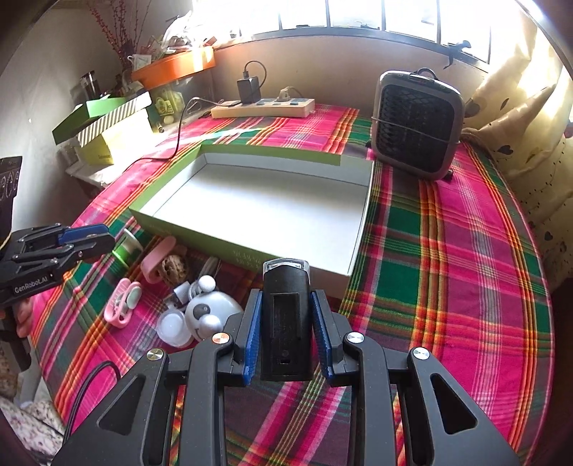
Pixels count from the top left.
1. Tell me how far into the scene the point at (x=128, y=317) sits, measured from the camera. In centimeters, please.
Approx. 15.6 centimeters.
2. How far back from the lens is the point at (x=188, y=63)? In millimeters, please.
Approx. 418 millimeters.
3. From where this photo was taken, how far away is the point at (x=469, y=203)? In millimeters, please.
Approx. 213 millimeters.
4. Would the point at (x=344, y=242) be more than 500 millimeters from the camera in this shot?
Nope.
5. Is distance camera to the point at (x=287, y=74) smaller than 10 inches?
Nope.
